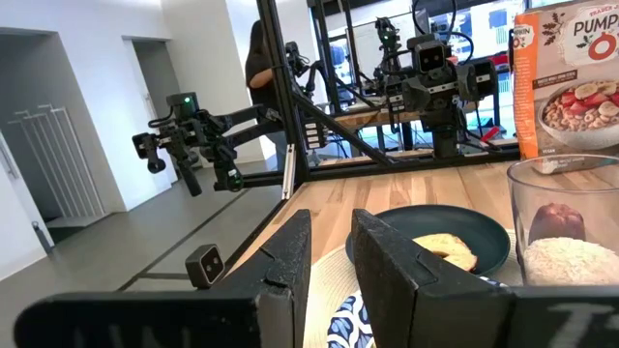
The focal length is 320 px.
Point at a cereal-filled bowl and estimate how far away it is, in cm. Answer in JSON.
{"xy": [578, 112], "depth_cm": 55.2}
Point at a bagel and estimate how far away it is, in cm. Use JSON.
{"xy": [443, 245], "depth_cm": 39.6}
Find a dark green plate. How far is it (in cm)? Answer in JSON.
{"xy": [420, 220], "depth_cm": 47.1}
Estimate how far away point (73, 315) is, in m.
0.035
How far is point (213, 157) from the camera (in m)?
0.909
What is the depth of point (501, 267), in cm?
32.7
